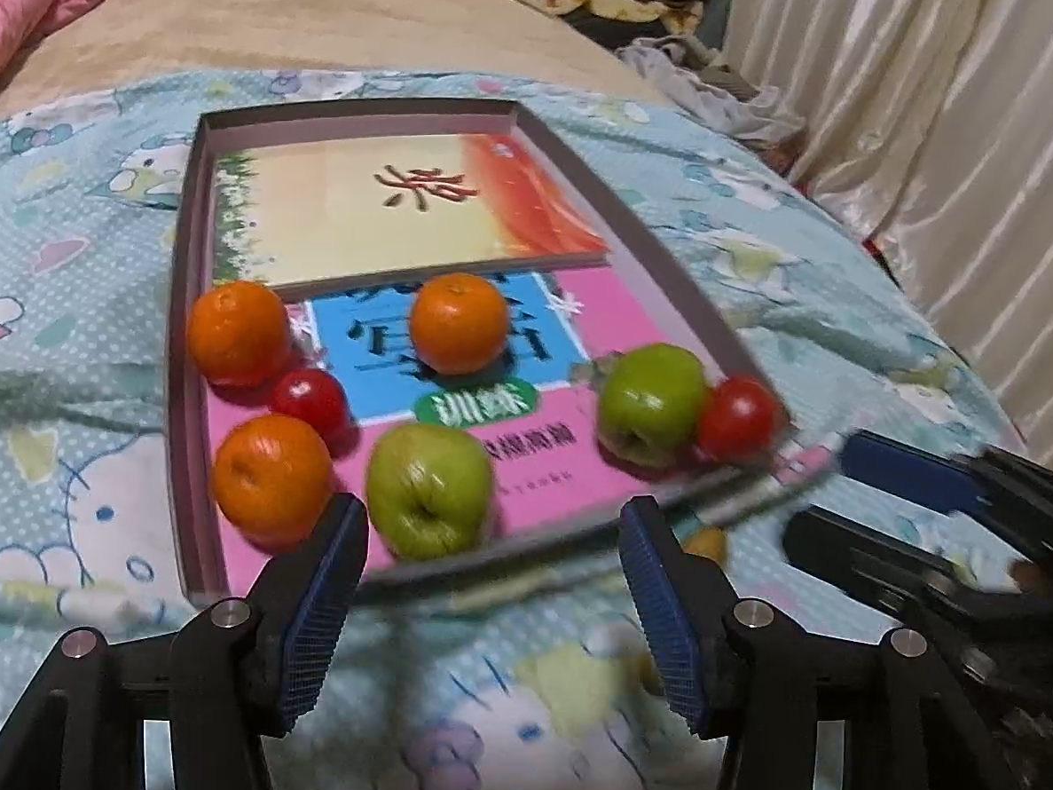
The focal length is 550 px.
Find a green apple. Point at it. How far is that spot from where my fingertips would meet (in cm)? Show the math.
Where the fingertips would meet: pixel (497, 508), depth ≈ 13.1 cm
Green apple: pixel (428, 477), depth ≈ 14.4 cm
Ahead = object depth - fingertip depth = 14.4 - 13.1 = 1.3 cm
Right of the fingertips ≈ -1.9 cm
Down from the fingertips ≈ -0.5 cm
Straight-line distance = √(ahead² + right² + down²) = √(1.3² + (-1.9)² + (-0.5)²) = 2.4 cm
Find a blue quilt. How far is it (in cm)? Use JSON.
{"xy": [487, 753], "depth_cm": 13.3}
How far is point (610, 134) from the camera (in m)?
0.421
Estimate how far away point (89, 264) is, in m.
0.209
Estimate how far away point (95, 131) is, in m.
0.288
